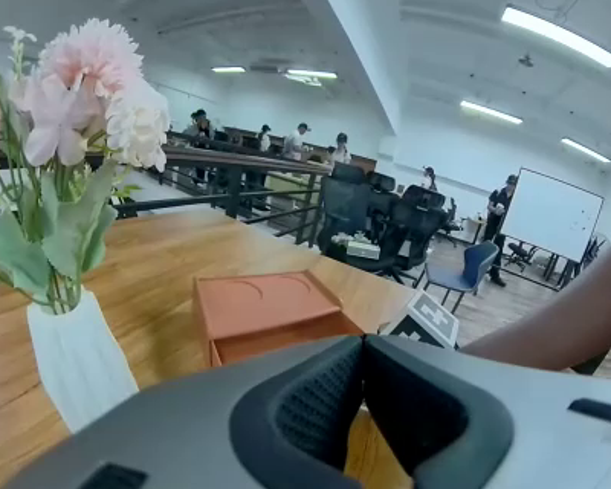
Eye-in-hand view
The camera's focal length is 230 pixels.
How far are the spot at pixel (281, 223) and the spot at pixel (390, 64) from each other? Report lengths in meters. 2.863 m.
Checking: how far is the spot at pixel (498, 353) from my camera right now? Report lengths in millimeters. 190 mm.
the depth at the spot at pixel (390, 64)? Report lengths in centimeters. 269.9 cm.
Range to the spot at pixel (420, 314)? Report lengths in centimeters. 21.6 cm.
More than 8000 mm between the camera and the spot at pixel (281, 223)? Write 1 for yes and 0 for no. 0
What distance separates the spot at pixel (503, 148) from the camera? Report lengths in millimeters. 3700 mm.
